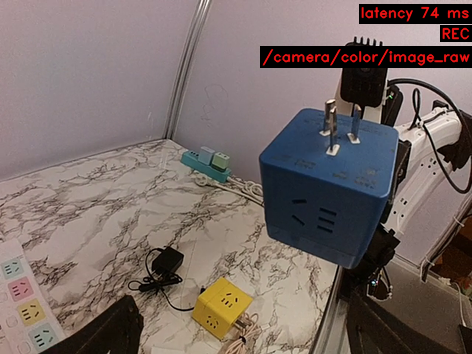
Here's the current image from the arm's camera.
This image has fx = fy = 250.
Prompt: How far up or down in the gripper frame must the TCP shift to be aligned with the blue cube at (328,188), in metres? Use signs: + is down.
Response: -0.044

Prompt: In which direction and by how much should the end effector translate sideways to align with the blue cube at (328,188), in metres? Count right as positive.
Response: 0.035

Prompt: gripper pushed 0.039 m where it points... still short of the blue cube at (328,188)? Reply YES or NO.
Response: NO.

